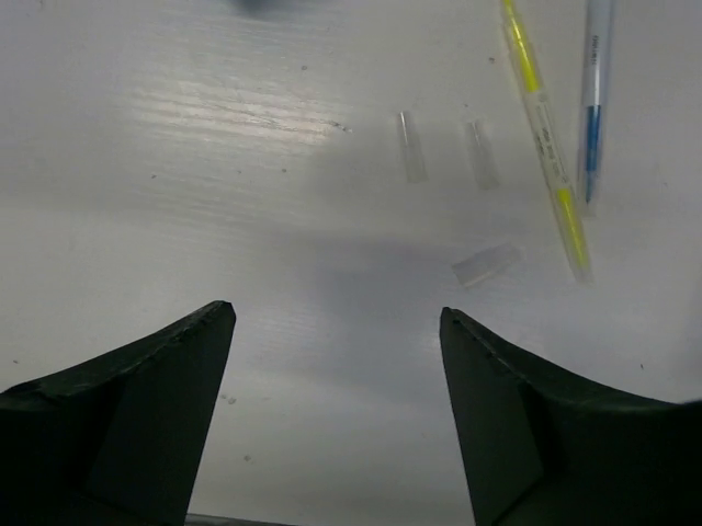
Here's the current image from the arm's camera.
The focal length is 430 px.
**Question:** Relative to the camera, is the spot at (3, 368) nearer than the spot at (119, 483)?
**Answer:** No

**Question:** Along the viewing direction, how far away is the spot at (305, 191), in metres? Answer in a sentence.
**Answer:** Measured from the camera, the spot at (305, 191) is 0.213 m away.

**Question:** camera to the spot at (541, 324) distance pls
Give it in metres. Answer in a sentence.
**Answer:** The camera is separated from the spot at (541, 324) by 0.233 m.

**Question:** Depth reading at the spot at (633, 298), in metres? Answer in a sentence.
**Answer:** The spot at (633, 298) appears at a camera distance of 0.230 m.

**Question:** the spot at (460, 237) further than 0.09 m from cam
**Answer:** Yes

